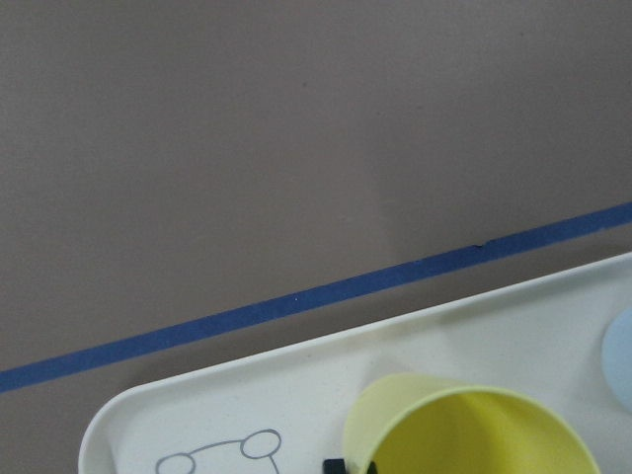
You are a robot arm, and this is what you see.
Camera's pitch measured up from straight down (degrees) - 7°
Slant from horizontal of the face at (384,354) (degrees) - 2°
